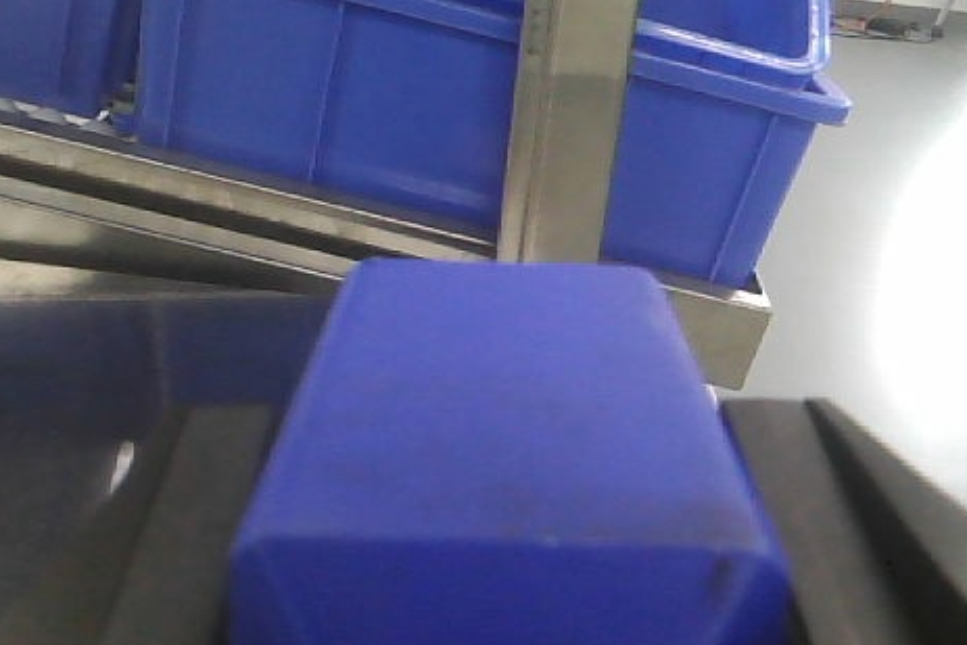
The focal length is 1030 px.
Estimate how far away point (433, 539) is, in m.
0.073
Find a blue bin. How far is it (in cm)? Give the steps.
Pixel: (504, 527)
Edges: (255, 493), (752, 493)
Apparent size = 752 - 255 = 497 px
Real size ≈ 3.8 cm
Depth = focal length * real size / apparent size = 1030 * 3.8 / 497 = 7.9 cm
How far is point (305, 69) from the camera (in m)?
0.654
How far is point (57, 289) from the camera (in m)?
0.621
